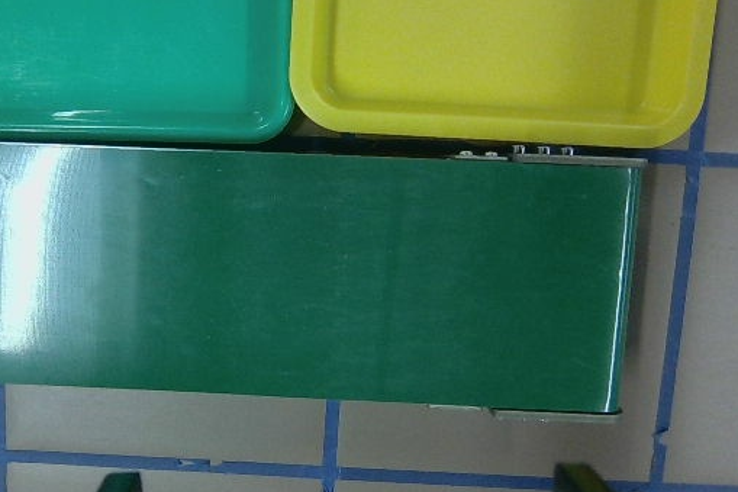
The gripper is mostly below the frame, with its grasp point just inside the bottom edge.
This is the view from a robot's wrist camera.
How far do the fingertips need to slide left or right to match up with the yellow tray at [518, 16]? No need to be exact.
Answer: 136 mm right
What's the remaining forward stroke to the yellow tray at [518, 16]? No need to be exact.
Answer: Approx. 311 mm
In the camera's picture, would you move the gripper up or down to point at the yellow tray at [518, 16]?
Answer: Up
